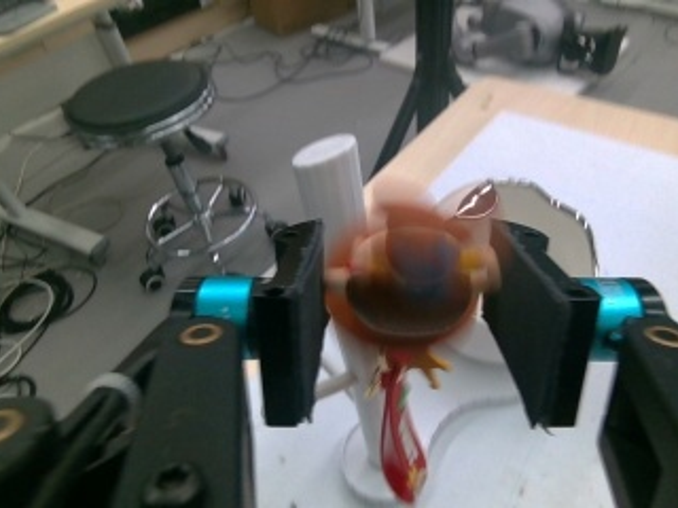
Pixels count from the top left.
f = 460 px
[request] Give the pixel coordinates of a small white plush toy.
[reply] I don't see the small white plush toy anywhere in the frame.
